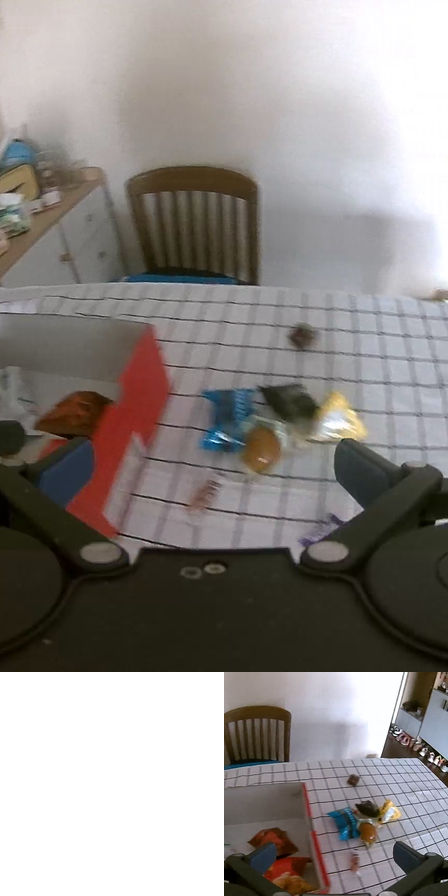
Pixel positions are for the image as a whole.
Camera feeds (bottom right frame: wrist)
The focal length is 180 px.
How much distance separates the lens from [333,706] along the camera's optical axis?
107.8 cm

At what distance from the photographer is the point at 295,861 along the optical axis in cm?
26.2

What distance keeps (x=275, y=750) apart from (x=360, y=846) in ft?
2.863

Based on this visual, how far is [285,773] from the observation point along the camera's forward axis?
50.8 cm

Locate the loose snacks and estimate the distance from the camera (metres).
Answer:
[362,822], 0.378 metres

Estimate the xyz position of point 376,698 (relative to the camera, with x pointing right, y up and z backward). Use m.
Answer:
(0.276, 0.582, -1.117)

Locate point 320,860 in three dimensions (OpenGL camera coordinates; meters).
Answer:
(-0.021, -0.102, -0.227)

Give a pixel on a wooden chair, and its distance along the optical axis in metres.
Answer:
(256,734), 0.994 metres

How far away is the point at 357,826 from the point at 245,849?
236 mm

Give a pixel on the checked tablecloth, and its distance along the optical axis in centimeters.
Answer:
(409, 788), 53.7 centimeters

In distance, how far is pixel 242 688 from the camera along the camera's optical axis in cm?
81.3

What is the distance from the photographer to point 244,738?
986 mm

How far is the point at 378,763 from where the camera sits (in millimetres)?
616

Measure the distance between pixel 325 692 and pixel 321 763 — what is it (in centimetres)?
65.1

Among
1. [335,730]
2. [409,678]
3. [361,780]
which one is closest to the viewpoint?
[361,780]

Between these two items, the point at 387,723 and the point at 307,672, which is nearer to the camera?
the point at 307,672

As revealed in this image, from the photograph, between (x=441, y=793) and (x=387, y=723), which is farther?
(x=387, y=723)

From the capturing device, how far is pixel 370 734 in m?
1.301

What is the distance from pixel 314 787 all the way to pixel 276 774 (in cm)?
12.3

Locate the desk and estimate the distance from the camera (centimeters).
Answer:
[422, 793], 52.7 centimeters

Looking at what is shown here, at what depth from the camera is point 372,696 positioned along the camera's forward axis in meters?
1.099
